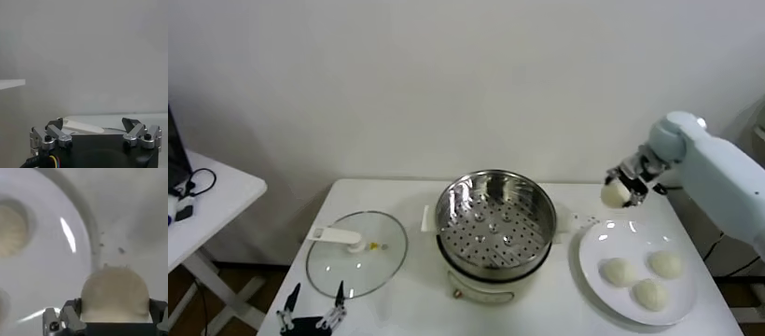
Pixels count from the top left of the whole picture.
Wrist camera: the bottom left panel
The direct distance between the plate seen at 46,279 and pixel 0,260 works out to 9cm.
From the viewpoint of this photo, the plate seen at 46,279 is 40cm away.
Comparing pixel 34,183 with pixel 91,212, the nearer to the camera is pixel 34,183.
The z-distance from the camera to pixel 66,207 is 36cm.
